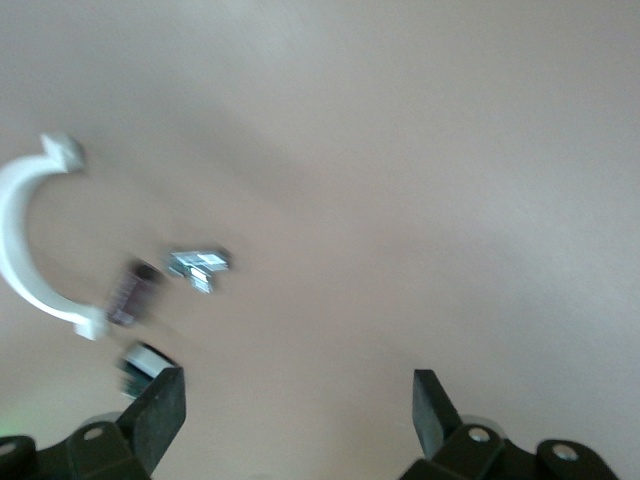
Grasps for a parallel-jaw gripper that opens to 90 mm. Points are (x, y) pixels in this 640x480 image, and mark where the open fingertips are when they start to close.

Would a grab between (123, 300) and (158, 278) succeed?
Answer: No

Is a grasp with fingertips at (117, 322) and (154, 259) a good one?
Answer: Yes

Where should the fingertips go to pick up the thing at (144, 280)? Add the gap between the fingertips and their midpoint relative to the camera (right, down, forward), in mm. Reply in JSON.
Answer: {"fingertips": [[117, 283], [157, 305]], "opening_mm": 47, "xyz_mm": [-189, 52, 393]}

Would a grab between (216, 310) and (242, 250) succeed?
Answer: No

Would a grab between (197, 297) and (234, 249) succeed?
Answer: Yes

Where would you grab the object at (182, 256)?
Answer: [[190, 301], [220, 231]]

